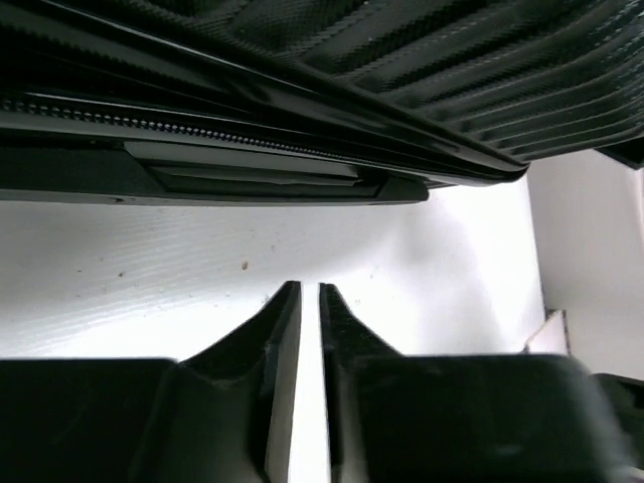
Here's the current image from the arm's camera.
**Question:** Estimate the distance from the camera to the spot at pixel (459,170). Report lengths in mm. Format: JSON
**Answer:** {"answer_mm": 196}

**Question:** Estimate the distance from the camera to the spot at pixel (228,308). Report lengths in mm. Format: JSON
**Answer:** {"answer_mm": 227}

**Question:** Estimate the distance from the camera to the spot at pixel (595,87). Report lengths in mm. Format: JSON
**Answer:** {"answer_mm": 133}

